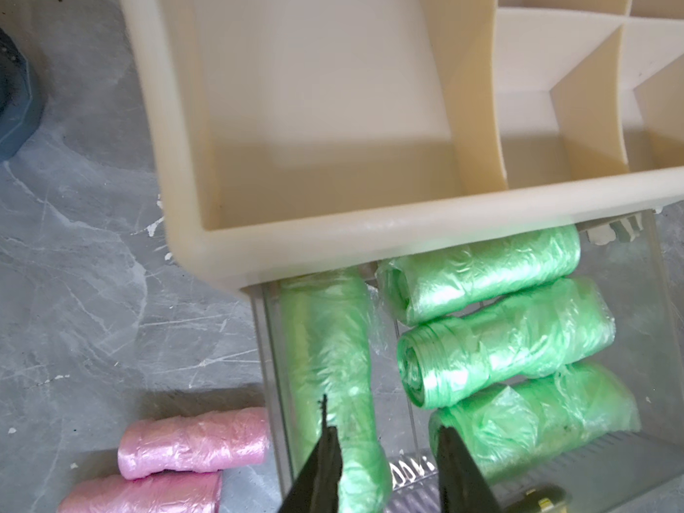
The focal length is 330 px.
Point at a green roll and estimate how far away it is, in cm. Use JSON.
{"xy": [429, 283], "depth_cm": 14.9}
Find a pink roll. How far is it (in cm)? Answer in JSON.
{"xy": [112, 508], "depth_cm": 23.0}
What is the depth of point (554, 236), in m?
0.170
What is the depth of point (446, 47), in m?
0.118
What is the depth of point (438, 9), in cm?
11.8
